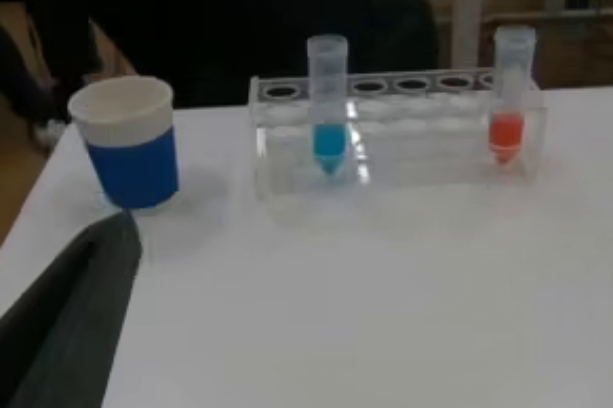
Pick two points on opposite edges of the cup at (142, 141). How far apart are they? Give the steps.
Real span ≈ 6.3 cm
Opposite edges: (88, 146), (174, 139)
Span in the image = √((174 - 88)² + (146 - 139)²) = 86 px
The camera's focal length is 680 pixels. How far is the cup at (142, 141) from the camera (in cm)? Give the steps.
Depth = focal length × real span / span in the image = 680 × 6.3 / 86 = 49.8 cm
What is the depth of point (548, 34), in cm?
269.7
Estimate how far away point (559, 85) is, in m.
2.341
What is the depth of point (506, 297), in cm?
46.4
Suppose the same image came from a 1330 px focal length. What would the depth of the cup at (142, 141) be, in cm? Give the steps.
Depth = focal length × real span / span in the image = 1330 × 6.3 / 86 = 97.4 cm
